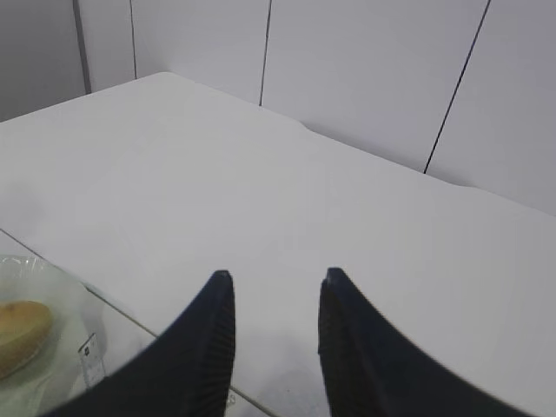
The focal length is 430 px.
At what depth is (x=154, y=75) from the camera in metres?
1.09

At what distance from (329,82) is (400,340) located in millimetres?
851

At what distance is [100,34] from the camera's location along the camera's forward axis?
118.4cm

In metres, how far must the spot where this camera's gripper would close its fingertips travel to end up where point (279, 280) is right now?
0.46

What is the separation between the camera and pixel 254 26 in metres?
0.92

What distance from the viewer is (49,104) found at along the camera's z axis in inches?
49.39

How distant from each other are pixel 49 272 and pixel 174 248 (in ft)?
0.53

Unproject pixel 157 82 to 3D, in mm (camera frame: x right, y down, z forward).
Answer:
(-300, -268, 1052)

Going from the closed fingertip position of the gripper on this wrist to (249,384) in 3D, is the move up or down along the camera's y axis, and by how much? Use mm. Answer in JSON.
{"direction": "down", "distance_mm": 174}

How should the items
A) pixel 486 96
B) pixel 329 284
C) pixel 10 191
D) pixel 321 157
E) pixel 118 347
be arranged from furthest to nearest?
1. pixel 321 157
2. pixel 486 96
3. pixel 10 191
4. pixel 118 347
5. pixel 329 284

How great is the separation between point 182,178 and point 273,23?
398 millimetres

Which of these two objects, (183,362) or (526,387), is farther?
(526,387)

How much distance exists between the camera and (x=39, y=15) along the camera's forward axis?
3.675 feet

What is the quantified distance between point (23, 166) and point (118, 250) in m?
0.27

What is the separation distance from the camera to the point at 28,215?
608 millimetres

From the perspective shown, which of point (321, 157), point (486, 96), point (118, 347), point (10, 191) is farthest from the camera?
point (321, 157)

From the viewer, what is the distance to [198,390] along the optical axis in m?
0.07

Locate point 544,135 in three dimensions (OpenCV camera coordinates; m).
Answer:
(0.448, -0.095, 0.729)

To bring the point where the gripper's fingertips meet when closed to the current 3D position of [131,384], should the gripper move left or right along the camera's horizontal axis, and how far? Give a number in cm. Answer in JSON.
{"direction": "left", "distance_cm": 2.2}

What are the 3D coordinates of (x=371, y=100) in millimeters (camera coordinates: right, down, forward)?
(184, -184, 858)

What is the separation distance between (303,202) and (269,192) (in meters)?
0.06

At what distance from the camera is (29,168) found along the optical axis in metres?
0.70

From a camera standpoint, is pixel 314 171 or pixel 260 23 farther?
pixel 260 23

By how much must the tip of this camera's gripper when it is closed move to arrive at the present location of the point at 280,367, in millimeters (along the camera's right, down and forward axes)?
(2, 165, 342)

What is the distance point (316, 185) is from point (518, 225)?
0.35m

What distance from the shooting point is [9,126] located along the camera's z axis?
796 mm

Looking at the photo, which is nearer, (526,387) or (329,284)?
(329,284)
